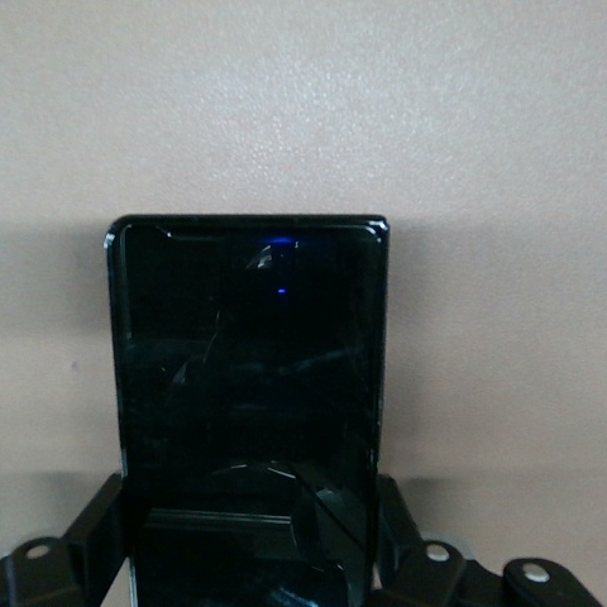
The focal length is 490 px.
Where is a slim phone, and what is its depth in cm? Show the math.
Pixel: (247, 319)
Endpoints: (119, 411), (380, 411)
Apparent size = 380 - 119 = 261 px
True size: about 6.8 cm
Distance from the camera = focal length * true size / apparent size = 490 * 6.8 / 261 = 12.8 cm
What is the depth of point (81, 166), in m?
0.126
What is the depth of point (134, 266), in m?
0.120
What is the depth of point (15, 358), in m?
0.138
